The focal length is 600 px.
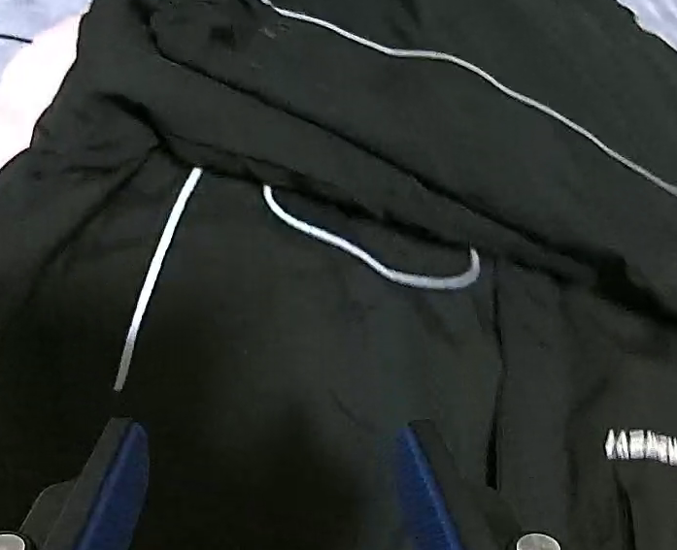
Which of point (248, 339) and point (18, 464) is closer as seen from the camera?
point (18, 464)

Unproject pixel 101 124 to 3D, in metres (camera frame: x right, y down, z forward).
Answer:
(-0.098, -0.064, 0.233)

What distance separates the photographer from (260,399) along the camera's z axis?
0.732 ft

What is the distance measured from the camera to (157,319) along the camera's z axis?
218 mm

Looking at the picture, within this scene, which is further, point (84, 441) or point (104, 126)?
point (104, 126)

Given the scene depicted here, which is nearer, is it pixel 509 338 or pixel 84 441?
pixel 84 441

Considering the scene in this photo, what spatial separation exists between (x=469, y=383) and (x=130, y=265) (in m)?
0.156

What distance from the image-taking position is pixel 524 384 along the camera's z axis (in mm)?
279

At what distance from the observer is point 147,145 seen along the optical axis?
0.238m

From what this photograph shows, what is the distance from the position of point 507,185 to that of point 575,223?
0.149ft

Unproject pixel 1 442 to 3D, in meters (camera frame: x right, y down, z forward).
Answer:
(-0.115, 0.059, 0.179)

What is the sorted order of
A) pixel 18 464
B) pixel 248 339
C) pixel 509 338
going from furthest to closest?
pixel 509 338
pixel 248 339
pixel 18 464

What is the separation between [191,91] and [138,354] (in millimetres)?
116

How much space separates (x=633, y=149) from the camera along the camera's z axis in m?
0.339

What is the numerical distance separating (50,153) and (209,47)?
3.51 inches

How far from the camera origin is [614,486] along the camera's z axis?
278mm

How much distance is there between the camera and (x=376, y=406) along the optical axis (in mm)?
243

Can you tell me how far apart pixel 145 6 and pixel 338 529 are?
9.88 inches

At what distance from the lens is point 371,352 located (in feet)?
0.825

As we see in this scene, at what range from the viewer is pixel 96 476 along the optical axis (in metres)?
0.088

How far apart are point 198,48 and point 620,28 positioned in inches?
14.07

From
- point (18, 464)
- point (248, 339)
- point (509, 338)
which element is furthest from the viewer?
point (509, 338)

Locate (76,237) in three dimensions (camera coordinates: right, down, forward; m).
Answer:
(-0.101, -0.015, 0.217)
